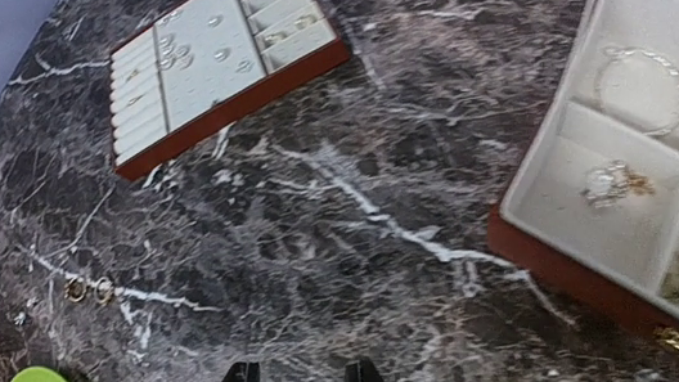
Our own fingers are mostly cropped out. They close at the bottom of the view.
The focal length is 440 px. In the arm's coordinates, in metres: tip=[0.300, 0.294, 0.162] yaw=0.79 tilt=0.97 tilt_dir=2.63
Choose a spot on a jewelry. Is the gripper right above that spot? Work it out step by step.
Jewelry: pixel (616, 53)
Where the gripper would land: (405, 368)
Gap right in the picture: about 0.167 m
Gap up in the picture: about 0.170 m
Picture right, in the arm's axes = (cos(yaw), sin(yaw)) = (cos(0.79), sin(0.79)) = (0.704, 0.710)
Picture up, in the arm's axes = (-sin(yaw), cos(yaw)) = (-0.710, 0.704)
Move = gap right * picture right + gap up * picture up = 0.167 * (0.704, 0.710) + 0.170 * (-0.710, 0.704) = (-0.003, 0.238) m
Target = tip + move = (0.300, 0.294) + (-0.003, 0.238) = (0.297, 0.532) m
Distance to move = sqrt((-0.003)^2 + 0.238^2) = 0.238 m
Lined up (within 0.02 m)? 0.238 >= 0.02, so no
